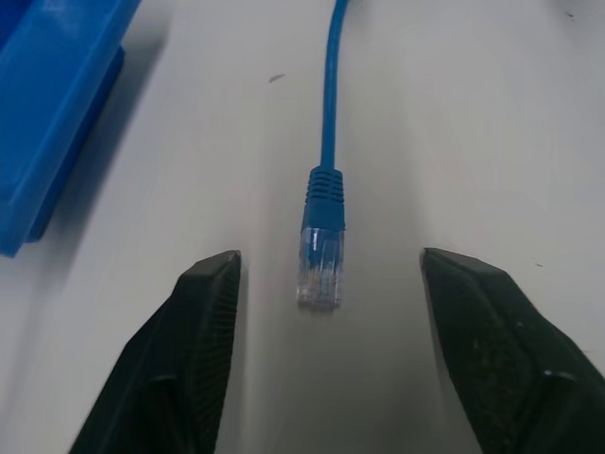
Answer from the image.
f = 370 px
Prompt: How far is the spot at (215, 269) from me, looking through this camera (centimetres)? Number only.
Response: 9

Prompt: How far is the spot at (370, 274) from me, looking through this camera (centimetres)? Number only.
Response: 10

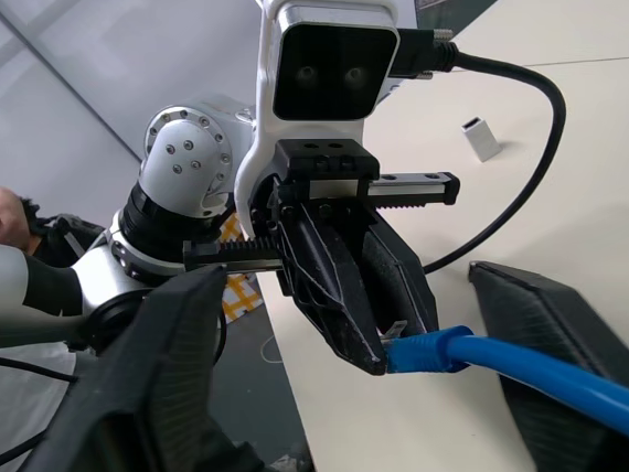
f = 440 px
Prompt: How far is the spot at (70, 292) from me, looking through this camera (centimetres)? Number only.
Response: 29

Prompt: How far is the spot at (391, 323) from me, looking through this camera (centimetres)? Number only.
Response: 13

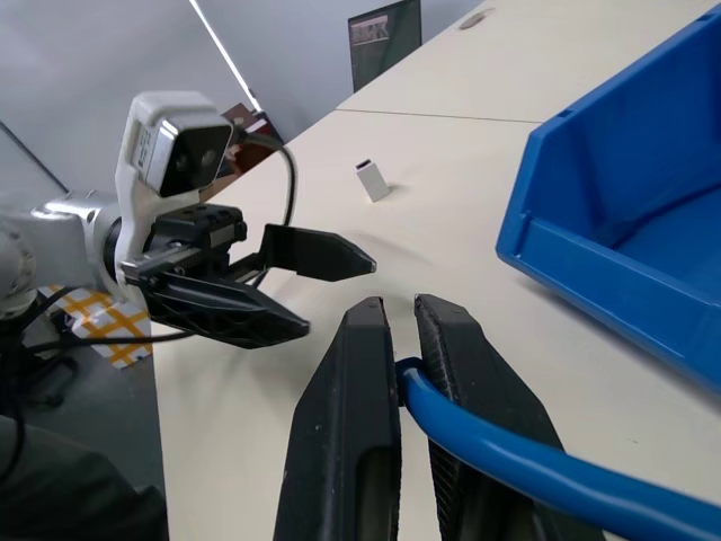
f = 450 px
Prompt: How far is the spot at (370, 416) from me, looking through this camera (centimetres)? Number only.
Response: 6

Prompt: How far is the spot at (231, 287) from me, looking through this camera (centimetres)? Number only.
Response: 18

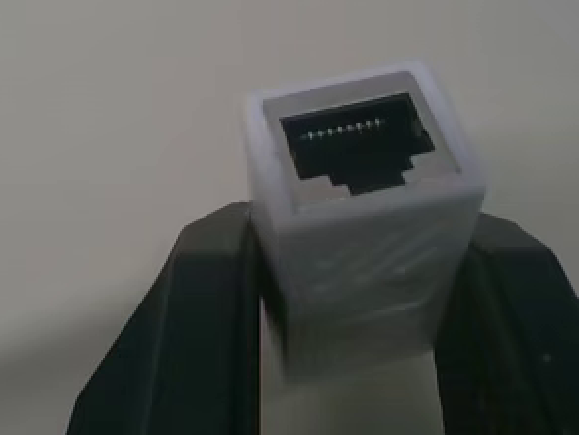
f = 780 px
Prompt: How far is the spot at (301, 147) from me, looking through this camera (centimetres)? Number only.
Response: 8

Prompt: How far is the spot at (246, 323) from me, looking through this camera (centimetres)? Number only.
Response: 7

